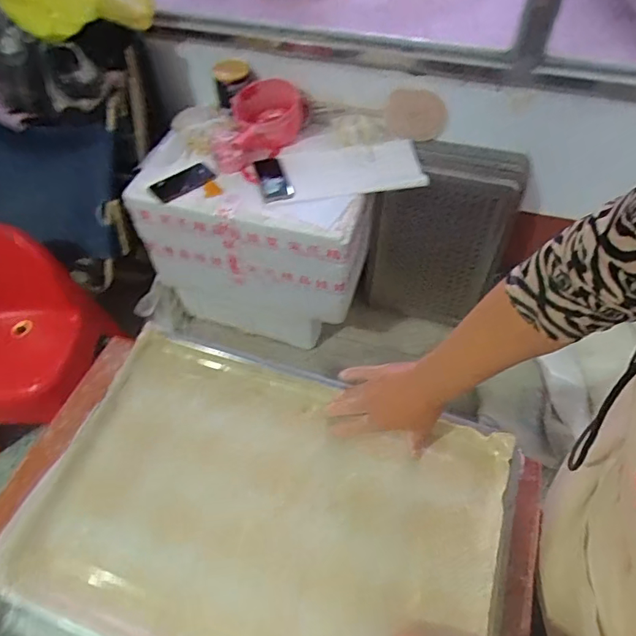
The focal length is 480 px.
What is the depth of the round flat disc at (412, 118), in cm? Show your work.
Edges: (384, 114), (448, 114)
Actual size parallel to the image plane ≈ 17.2 cm
Size in the image = 448 - 384 = 64 px
Distance from the camera = focal length · actual size / size in the image = 480 · 17.2 / 64 = 129.0 cm
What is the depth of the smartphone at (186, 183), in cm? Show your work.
Edges: (154, 195), (210, 169)
Actual size parallel to the image plane ≈ 15.9 cm
Size in the image = √((210 - 154)² + (195 - 169)²) = 62 px
Distance from the camera = focal length · actual size / size in the image = 480 · 15.9 / 62 = 123.1 cm
